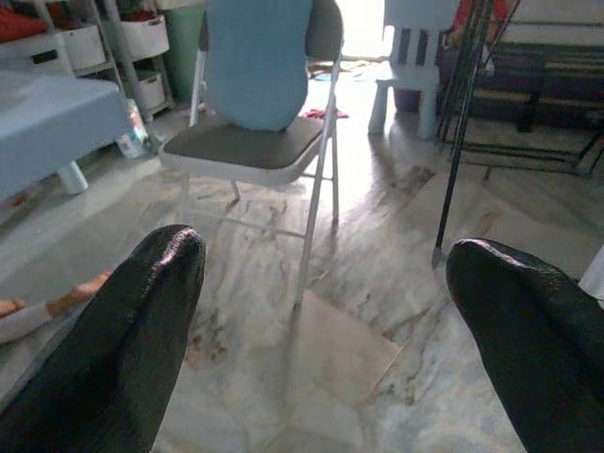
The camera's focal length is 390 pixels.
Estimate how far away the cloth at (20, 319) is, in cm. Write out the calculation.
Actual size ≈ 6.2 cm
Edge pixels: (17, 311), (27, 333)
Size in the image = √((27 - 17)² + (333 - 311)²) = 24 px
Depth = focal length × actual size / size in the image = 390 × 6.2 / 24 = 100.8 cm
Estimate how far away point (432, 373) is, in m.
0.873
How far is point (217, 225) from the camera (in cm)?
130.8
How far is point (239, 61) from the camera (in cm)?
94.2
